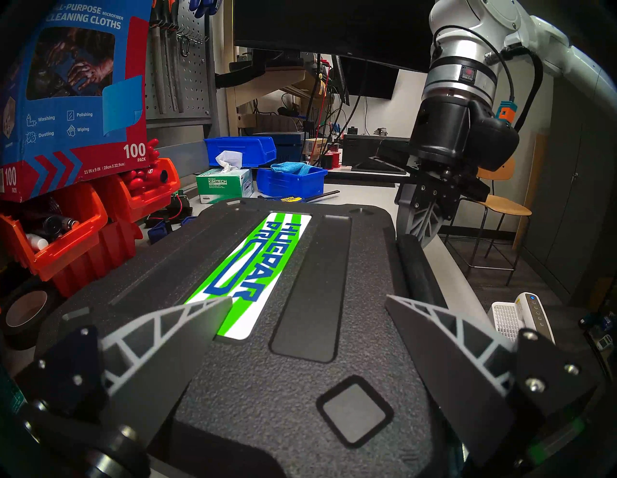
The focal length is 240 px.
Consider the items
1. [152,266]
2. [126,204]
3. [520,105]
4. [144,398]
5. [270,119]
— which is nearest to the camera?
[144,398]

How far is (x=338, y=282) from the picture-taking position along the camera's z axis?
5.34 inches

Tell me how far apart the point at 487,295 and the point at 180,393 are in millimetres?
2050

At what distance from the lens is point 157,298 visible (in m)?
0.121

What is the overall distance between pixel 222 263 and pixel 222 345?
6.6 centimetres

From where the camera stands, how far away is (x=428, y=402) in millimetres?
73

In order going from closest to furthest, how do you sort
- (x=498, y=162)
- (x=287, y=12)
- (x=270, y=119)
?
1. (x=498, y=162)
2. (x=287, y=12)
3. (x=270, y=119)

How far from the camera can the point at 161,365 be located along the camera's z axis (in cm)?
6.4

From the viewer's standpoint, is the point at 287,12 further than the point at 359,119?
No

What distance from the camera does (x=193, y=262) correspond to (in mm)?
152

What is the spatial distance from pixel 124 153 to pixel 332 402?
1.094ft

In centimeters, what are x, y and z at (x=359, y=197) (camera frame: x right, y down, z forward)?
(14.6, -12.1, 66.1)

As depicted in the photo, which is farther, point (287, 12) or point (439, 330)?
point (287, 12)

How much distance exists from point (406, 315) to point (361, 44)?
28.33 inches

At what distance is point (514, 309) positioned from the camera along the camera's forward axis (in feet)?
3.017

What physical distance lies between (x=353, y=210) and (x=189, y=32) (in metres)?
0.688

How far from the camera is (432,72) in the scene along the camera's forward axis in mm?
209

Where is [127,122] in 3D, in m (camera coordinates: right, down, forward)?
(-0.219, -0.142, 0.243)

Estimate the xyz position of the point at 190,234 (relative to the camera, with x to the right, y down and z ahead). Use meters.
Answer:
(-0.097, -0.004, 0.188)

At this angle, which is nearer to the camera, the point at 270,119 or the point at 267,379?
the point at 267,379

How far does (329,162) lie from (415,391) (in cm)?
98.3

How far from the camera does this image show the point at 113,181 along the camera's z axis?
255 millimetres

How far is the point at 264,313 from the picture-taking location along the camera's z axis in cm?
11.3
